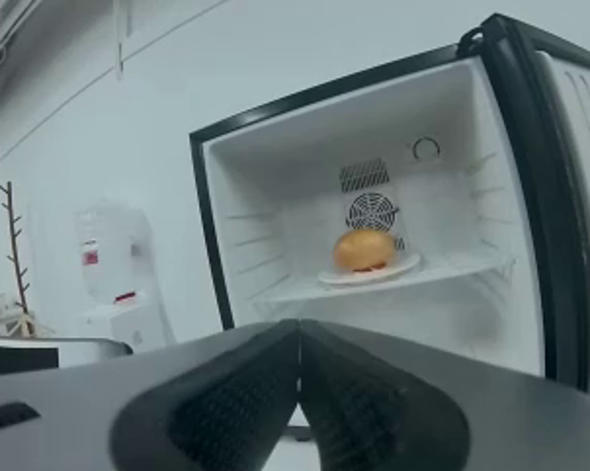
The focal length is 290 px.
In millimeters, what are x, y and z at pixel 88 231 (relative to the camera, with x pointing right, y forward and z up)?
(-916, 1186, -13)

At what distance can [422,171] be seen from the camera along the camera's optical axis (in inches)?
18.86

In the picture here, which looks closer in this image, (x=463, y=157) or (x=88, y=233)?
(x=463, y=157)

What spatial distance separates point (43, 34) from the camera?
163.3cm

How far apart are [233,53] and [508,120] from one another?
3.815 feet

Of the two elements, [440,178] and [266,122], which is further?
[440,178]

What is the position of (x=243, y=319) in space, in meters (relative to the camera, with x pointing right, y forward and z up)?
(-0.071, 0.413, -0.118)

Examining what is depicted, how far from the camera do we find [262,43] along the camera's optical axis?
1.031 metres

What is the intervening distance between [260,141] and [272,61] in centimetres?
81.8

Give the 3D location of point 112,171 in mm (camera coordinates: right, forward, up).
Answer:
(-973, 1408, 311)

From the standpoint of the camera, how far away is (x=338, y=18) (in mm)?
908

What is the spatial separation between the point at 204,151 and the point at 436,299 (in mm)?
458

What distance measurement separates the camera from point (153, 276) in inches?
54.30

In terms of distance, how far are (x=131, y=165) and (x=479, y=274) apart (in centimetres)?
149.6

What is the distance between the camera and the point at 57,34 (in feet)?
5.094

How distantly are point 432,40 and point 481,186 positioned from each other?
759 millimetres

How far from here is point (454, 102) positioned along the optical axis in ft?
1.125

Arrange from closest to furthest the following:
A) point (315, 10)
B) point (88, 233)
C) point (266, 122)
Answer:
point (266, 122) < point (315, 10) < point (88, 233)

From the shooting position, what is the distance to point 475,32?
233mm

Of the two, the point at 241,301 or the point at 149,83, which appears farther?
the point at 149,83

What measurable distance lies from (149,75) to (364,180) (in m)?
1.334

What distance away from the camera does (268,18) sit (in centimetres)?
100.5

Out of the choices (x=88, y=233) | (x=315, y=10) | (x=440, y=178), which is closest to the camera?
(x=440, y=178)
